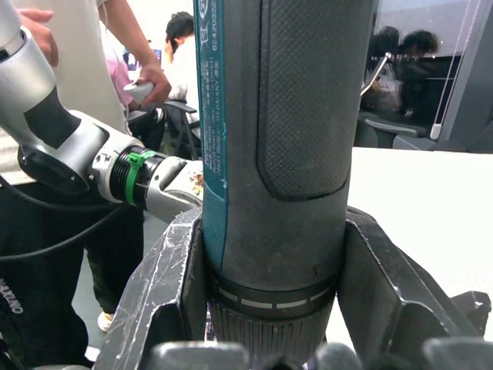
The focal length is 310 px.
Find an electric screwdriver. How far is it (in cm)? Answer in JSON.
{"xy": [281, 62], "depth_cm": 5.5}
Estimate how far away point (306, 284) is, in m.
0.072
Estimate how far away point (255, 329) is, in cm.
7.8
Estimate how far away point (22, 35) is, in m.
0.222
